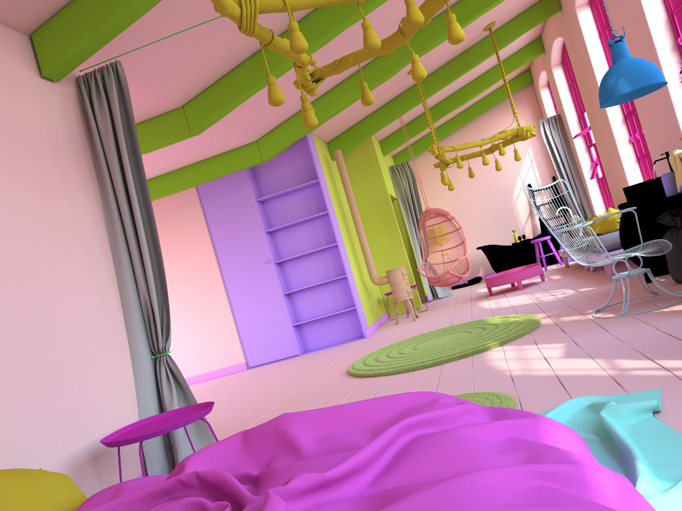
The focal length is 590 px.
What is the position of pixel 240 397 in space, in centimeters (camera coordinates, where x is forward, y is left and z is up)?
(622, 106, -142)

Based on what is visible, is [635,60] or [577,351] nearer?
[577,351]

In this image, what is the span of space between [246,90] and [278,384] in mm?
3058

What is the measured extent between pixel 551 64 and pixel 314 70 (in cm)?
755

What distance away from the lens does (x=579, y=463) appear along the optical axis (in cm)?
155

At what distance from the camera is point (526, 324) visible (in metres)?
5.27

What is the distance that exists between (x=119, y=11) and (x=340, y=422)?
2.92m

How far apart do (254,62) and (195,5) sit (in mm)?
1181

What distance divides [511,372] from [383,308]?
6392mm

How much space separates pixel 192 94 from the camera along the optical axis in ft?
18.4

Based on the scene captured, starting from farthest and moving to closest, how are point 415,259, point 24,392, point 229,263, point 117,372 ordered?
point 415,259
point 229,263
point 117,372
point 24,392

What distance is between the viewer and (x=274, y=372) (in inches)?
295

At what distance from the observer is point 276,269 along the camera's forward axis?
8534 millimetres

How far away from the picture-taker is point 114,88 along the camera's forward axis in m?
3.95

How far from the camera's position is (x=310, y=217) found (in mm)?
8394

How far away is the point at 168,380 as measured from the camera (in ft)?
12.8

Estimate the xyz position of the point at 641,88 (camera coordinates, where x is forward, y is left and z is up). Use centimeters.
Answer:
(509, -259, 150)

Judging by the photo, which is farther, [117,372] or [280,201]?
[280,201]

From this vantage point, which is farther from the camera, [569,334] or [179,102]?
[179,102]

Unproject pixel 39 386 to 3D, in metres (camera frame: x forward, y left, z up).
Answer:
(3.00, 1.53, -0.63)

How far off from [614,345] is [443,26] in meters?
4.76

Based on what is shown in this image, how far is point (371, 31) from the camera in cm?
331

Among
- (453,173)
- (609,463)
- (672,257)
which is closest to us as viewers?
(609,463)
